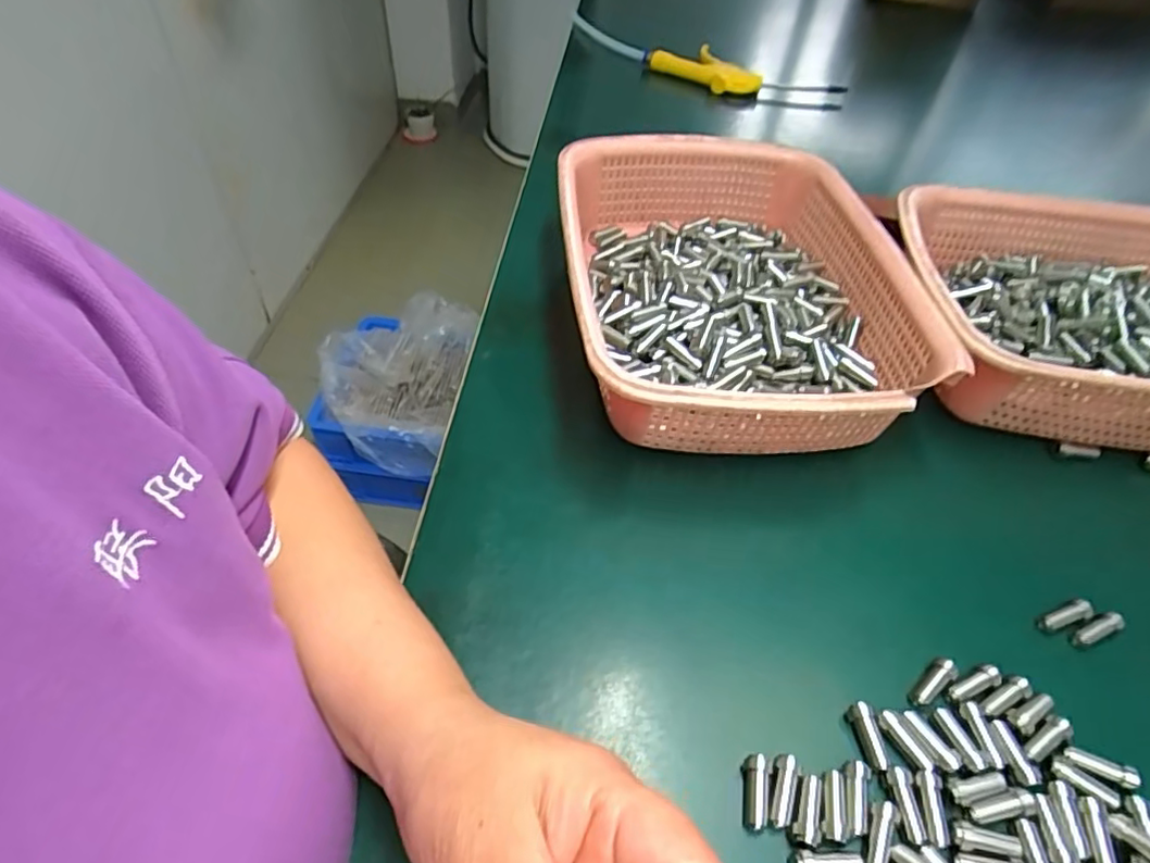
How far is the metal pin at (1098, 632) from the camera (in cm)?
32.4
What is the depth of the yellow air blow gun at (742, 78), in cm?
77.5
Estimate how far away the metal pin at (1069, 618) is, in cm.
32.8
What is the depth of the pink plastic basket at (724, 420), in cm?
44.5
